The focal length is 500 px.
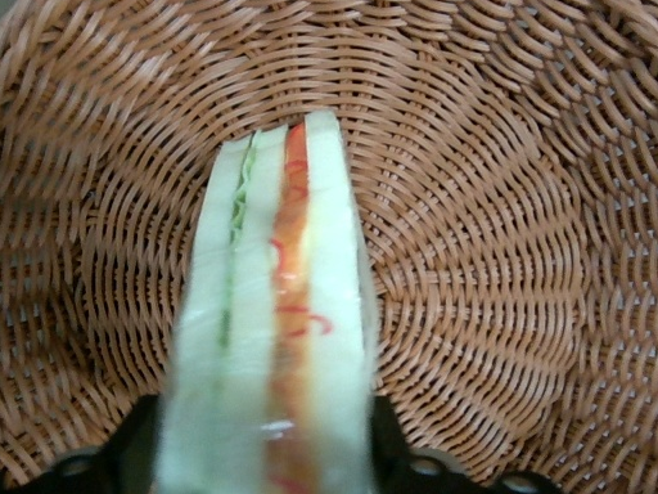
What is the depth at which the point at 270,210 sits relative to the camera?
16.3 cm

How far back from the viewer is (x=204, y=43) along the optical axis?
0.634 ft

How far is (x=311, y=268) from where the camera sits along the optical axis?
0.497ft

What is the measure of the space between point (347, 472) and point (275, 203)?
0.084 metres

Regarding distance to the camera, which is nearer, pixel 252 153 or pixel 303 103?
pixel 252 153

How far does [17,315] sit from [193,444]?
10.2 centimetres

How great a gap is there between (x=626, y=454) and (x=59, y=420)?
0.725 ft

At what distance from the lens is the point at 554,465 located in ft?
0.687

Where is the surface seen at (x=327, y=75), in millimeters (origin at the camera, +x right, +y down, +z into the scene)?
(-1, -68, 200)

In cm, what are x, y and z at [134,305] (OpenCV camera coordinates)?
(-8.2, 2.5, 20.5)

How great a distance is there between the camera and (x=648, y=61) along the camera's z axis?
6.68 inches

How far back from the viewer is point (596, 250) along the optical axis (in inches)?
8.26

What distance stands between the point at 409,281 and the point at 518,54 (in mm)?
95

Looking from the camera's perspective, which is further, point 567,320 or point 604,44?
point 567,320

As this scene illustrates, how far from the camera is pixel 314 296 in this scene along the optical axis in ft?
0.483

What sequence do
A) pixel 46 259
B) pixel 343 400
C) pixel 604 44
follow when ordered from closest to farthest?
pixel 343 400, pixel 604 44, pixel 46 259

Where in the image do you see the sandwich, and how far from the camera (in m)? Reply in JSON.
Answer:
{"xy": [276, 324], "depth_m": 0.143}

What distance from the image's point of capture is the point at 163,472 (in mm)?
133
